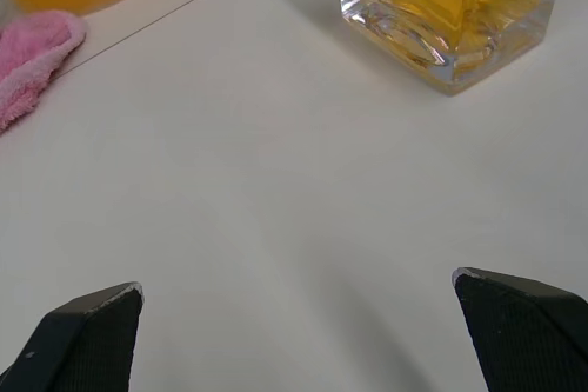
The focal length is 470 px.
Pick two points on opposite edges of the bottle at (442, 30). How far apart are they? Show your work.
Physical size ≈ 8.2 cm
Endpoints: (361, 30), (545, 30)
Apparent size = 545 - 361 = 184 px
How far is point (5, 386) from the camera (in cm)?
6.1
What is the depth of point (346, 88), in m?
0.23
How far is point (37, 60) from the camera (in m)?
0.29
